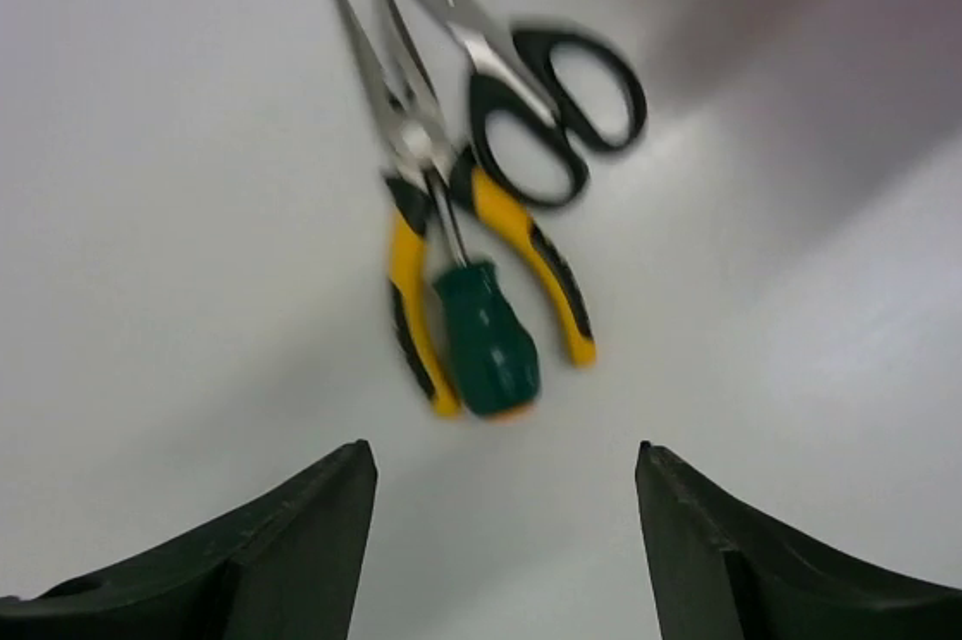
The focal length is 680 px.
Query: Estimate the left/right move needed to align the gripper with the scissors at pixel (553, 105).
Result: Right: 0.015 metres.
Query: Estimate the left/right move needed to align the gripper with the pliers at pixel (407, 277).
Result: Left: 0.040 metres.
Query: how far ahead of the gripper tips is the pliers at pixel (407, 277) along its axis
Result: 0.110 metres.
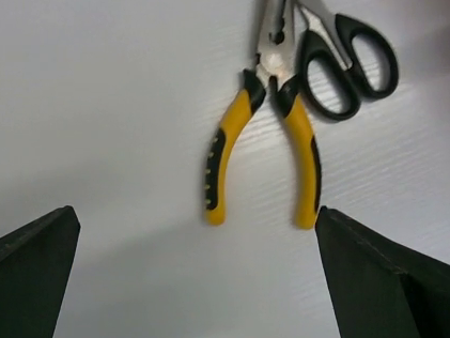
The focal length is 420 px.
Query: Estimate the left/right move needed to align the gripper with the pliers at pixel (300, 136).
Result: Right: 0.061 metres.
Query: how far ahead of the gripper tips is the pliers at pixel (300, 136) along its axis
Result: 0.098 metres.
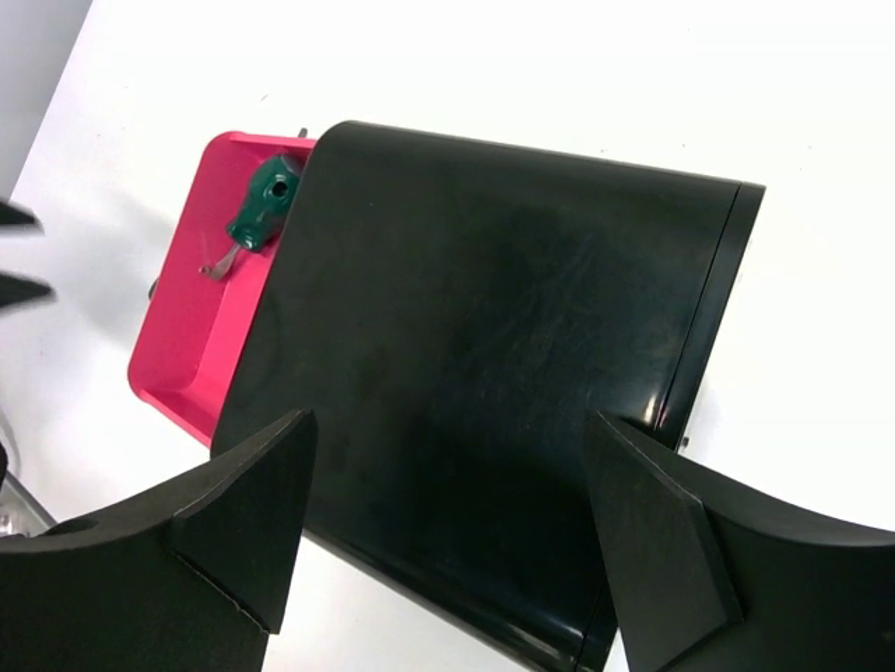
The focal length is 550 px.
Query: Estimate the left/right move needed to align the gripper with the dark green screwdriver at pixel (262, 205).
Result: Left: 0.108 metres.
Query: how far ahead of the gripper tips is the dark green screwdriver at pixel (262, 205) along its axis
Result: 0.186 metres.
